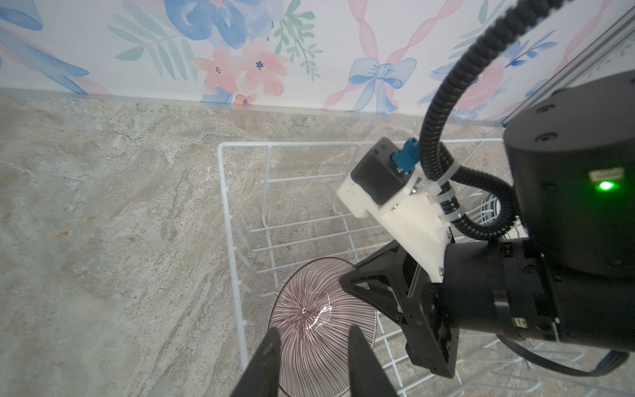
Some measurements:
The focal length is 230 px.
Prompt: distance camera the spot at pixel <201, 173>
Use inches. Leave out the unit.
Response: 12.9

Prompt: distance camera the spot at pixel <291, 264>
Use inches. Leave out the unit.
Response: 11.7

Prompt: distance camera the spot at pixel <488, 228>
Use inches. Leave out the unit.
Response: 6.0

